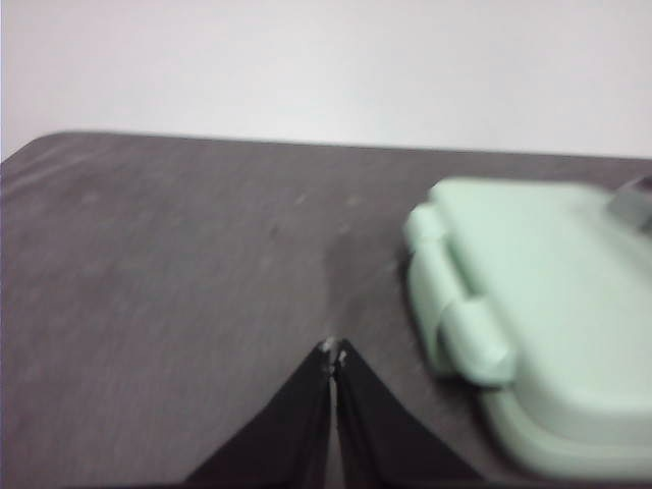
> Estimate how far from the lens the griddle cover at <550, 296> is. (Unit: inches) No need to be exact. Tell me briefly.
I'd estimate 11 inches.
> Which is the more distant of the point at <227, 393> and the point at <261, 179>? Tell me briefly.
That's the point at <261, 179>.
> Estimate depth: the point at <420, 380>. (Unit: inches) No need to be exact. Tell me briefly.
13 inches or so.
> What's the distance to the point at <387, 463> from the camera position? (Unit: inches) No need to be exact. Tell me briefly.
The point at <387, 463> sits about 3 inches away.
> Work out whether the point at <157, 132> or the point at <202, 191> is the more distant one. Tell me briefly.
My answer is the point at <157, 132>.
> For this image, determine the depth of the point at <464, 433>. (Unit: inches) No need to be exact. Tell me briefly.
The depth is 12 inches.
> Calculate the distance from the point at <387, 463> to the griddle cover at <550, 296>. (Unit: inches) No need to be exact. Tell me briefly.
About 9 inches apart.
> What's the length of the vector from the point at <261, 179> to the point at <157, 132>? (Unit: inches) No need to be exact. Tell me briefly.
Best guess: 9 inches.
